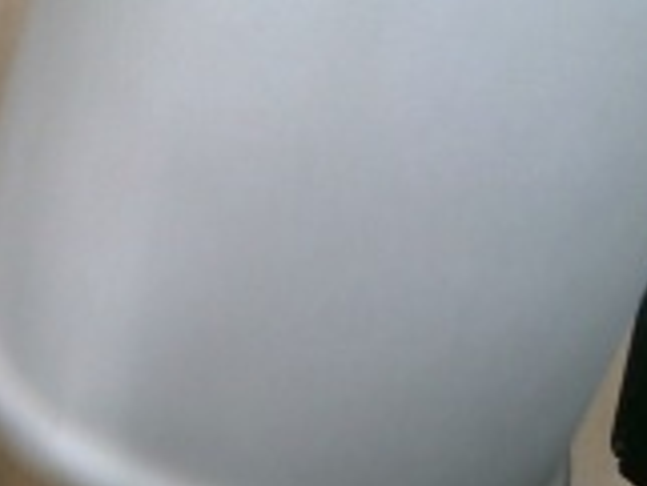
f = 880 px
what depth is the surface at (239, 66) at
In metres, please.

Roughly 0.052m

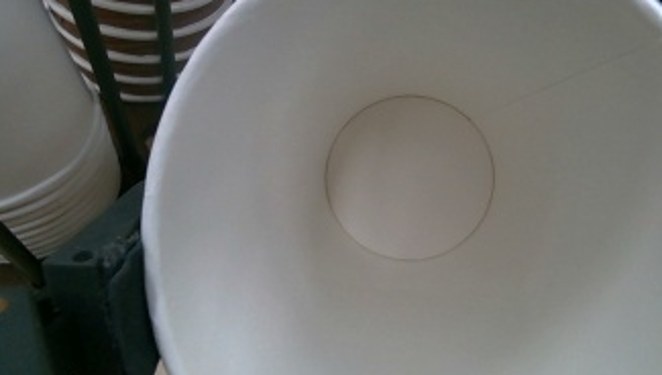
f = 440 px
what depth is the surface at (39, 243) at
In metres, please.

Roughly 0.176m

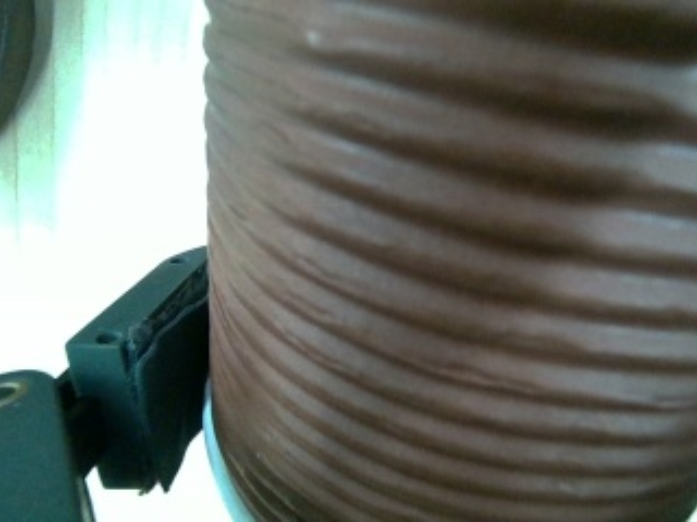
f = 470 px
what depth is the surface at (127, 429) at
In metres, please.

Roughly 0.065m

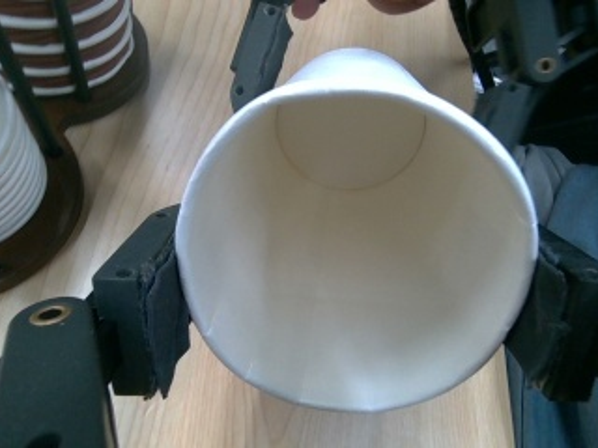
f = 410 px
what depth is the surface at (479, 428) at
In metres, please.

Roughly 0.209m

